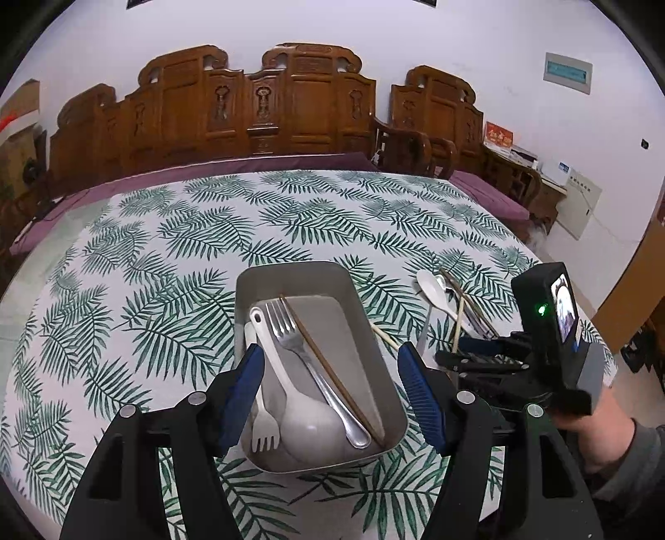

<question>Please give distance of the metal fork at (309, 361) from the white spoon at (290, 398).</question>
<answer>53 mm.</answer>
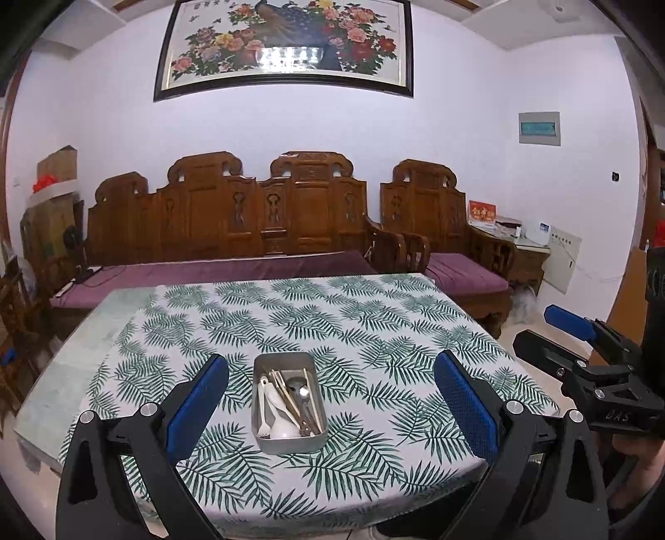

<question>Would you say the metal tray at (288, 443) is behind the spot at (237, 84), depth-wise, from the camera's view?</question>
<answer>No.</answer>
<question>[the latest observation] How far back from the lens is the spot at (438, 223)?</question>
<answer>1708 mm.</answer>
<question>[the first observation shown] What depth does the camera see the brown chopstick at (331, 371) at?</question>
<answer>244 mm.</answer>
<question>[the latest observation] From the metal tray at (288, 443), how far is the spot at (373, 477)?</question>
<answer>145 mm.</answer>
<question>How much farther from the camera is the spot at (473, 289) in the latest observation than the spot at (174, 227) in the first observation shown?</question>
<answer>794 mm.</answer>
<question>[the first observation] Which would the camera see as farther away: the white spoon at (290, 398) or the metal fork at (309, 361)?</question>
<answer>The metal fork.</answer>
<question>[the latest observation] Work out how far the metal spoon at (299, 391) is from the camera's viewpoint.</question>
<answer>473 mm.</answer>
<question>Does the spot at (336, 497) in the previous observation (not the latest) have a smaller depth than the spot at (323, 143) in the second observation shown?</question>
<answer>Yes.</answer>
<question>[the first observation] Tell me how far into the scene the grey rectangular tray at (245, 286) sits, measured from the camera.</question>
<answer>269 mm.</answer>
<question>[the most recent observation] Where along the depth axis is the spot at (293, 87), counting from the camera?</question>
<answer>1283 mm.</answer>
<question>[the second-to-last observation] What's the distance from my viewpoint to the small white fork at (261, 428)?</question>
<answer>192 mm.</answer>
